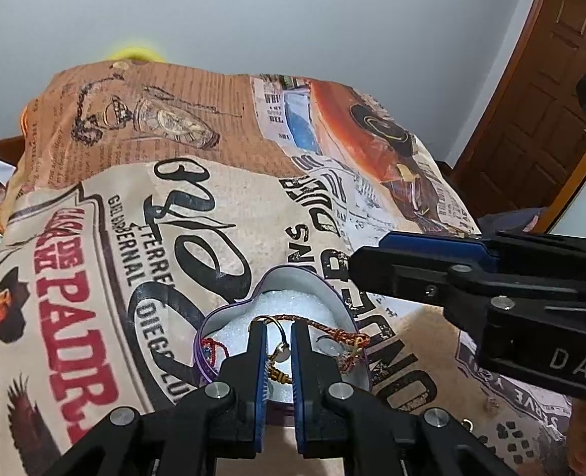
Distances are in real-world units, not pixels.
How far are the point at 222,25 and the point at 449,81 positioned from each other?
137.6 cm

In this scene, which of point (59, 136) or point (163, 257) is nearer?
point (163, 257)

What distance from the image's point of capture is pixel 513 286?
7.4cm

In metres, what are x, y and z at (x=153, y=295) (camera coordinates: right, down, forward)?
(-0.088, 0.036, 0.180)

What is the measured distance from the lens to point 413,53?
1355 mm

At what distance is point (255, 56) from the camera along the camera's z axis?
3.717 feet

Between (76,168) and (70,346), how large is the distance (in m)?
0.248

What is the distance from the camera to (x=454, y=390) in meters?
0.168

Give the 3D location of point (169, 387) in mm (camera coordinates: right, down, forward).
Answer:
(-68, 83, 148)

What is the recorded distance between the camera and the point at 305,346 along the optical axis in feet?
0.333

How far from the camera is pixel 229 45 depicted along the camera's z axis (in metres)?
1.058

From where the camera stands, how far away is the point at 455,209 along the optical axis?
20.70 inches

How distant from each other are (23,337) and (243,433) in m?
0.152

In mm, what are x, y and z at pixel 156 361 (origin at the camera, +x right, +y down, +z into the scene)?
(-79, 71, 157)

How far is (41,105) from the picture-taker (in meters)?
0.308

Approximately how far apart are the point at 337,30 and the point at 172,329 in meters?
1.419

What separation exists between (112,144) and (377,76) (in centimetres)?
147.4

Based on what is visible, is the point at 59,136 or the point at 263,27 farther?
the point at 263,27

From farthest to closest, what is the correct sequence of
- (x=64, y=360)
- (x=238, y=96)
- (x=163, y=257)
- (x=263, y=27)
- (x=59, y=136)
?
(x=263, y=27), (x=238, y=96), (x=59, y=136), (x=163, y=257), (x=64, y=360)

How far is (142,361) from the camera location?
0.498 feet

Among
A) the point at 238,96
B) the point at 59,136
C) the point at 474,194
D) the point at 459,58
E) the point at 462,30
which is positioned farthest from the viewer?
the point at 474,194

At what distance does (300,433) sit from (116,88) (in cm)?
47.2

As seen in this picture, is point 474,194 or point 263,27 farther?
point 474,194
